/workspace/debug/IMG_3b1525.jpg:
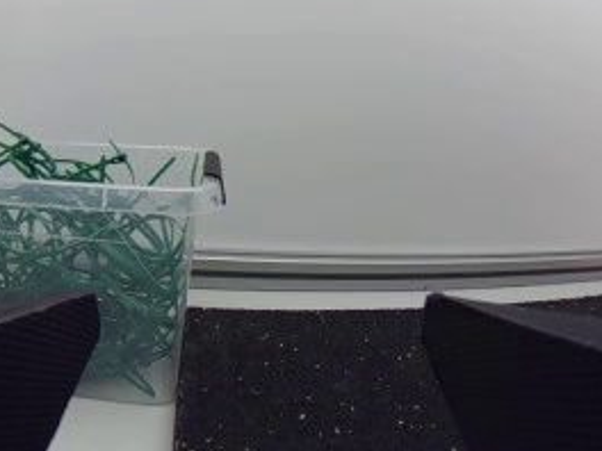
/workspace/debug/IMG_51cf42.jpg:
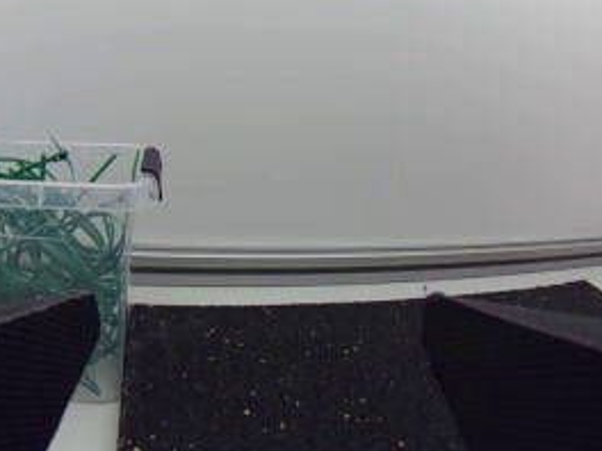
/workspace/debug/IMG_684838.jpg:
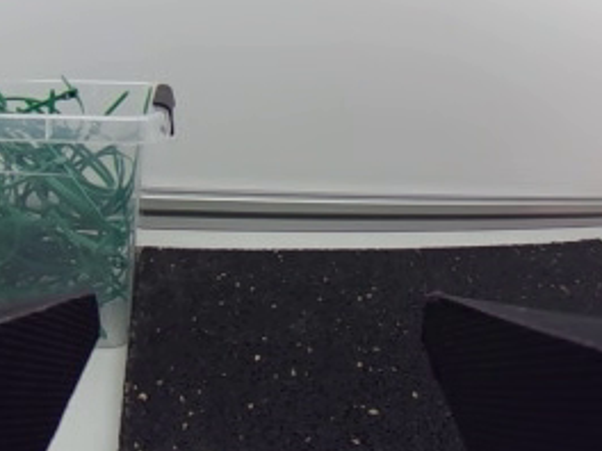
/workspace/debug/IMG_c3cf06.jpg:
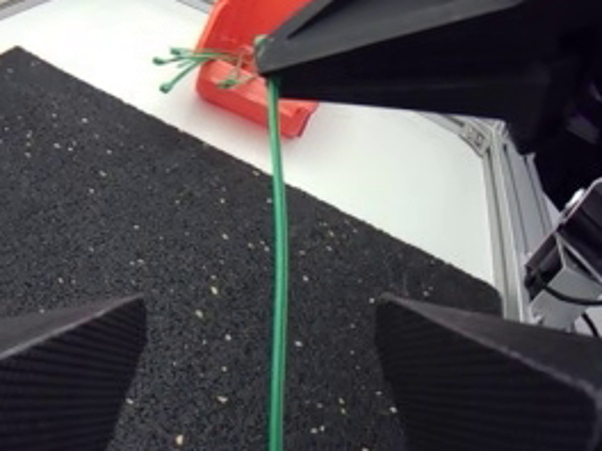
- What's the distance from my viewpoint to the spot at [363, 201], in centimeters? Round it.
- 55 cm.
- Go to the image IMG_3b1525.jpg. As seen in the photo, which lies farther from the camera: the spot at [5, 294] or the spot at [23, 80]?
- Looks like the spot at [23, 80].
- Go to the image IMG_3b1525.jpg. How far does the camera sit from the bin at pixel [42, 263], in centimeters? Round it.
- Close to 32 cm.
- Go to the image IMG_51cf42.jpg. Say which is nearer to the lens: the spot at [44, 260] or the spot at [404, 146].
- The spot at [44, 260] is nearer the lens.
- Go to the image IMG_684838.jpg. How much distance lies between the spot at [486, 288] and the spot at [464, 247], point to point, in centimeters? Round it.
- 10 cm or so.
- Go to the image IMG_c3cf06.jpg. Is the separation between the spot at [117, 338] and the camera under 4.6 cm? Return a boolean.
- False
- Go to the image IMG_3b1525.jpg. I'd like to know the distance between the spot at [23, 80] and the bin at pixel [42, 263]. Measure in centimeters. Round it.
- Straight line: 34 cm.
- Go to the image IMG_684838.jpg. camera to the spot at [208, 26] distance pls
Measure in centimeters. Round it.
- The depth is 55 cm.
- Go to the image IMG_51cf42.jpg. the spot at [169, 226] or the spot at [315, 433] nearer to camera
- I'd say the spot at [315, 433].
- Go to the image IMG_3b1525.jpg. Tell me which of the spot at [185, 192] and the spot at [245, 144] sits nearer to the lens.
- Pretty sure it's the spot at [185, 192].
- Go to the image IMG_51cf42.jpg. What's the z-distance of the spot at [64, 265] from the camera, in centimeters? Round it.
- About 32 cm.
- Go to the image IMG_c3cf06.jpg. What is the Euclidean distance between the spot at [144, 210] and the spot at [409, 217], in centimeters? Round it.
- Roughly 30 cm.
